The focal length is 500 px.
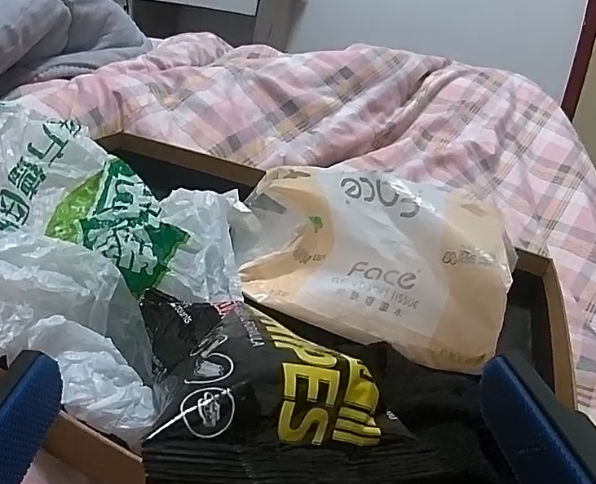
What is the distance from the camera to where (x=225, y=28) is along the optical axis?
181.4 cm

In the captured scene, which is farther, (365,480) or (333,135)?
(333,135)

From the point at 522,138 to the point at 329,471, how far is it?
58.9 cm

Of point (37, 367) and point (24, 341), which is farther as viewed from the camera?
point (24, 341)

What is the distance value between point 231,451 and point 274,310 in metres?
0.14

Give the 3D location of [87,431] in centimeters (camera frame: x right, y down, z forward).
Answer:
(-5.9, 5.4, 12.7)

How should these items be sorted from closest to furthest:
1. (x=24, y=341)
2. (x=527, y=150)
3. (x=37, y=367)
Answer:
(x=37, y=367) < (x=24, y=341) < (x=527, y=150)

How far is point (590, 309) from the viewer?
39.7 centimetres

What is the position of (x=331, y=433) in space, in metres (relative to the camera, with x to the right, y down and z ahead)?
(0.008, 0.045, 0.114)

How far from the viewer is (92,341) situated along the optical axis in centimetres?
14.6

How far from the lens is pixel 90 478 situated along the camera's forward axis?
0.485 feet

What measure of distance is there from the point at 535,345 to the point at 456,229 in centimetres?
9.3

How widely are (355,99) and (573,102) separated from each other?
1.76m

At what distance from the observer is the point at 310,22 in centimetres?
205.9

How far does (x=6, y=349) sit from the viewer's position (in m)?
0.13

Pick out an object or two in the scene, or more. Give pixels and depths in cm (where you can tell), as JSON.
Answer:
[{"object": "black wipes packet", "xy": [279, 425], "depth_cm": 10.6}, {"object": "beige pack", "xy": [393, 270], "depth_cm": 23.5}, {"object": "white bag", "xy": [26, 230]}]

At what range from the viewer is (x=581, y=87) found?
1.80m

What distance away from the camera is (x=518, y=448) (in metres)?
0.09
